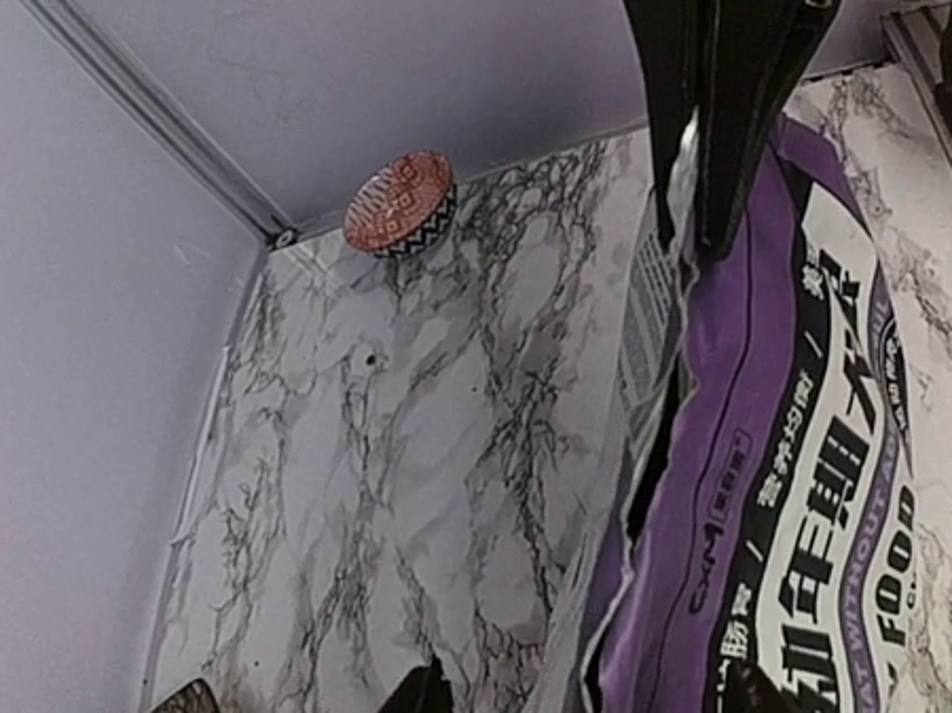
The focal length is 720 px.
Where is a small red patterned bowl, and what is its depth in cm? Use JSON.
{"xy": [403, 208], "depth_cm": 65.7}
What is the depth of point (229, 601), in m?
0.53
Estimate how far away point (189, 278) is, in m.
0.71
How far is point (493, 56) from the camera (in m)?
0.64
